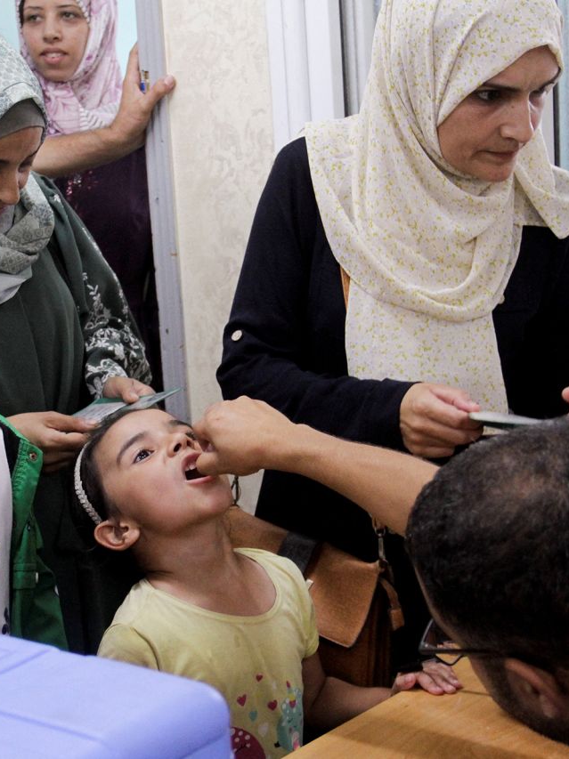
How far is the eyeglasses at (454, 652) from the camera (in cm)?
132.7
